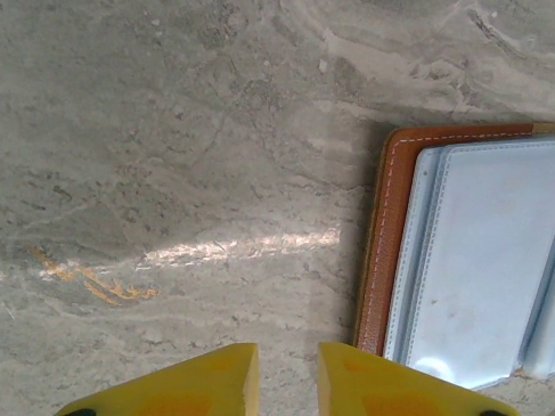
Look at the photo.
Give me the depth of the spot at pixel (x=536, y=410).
about 0.211 meters
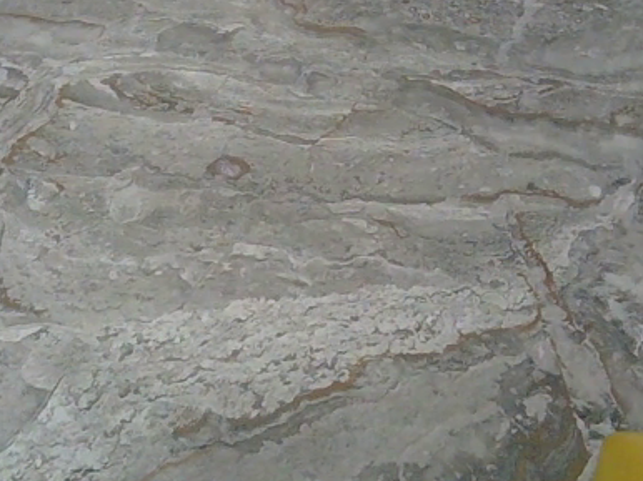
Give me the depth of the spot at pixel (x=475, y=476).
about 0.163 meters
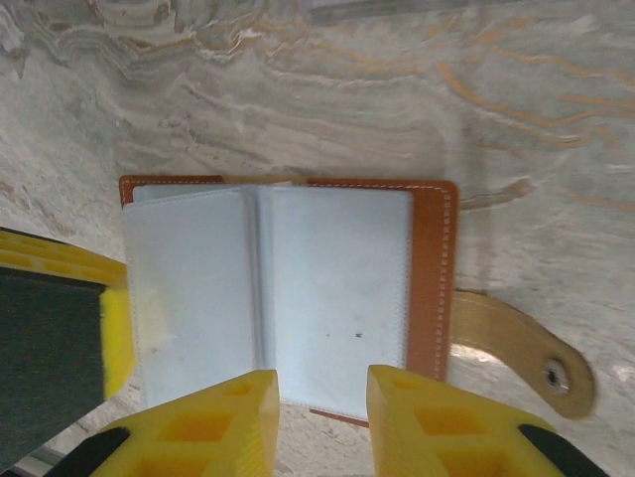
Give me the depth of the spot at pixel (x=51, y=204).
about 0.225 meters
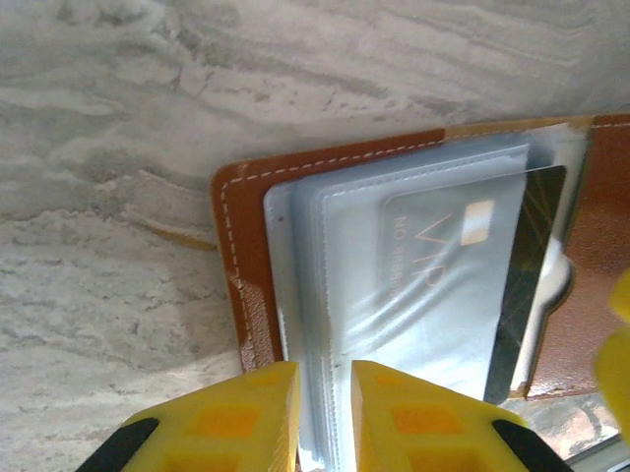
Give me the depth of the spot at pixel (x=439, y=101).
about 0.093 meters
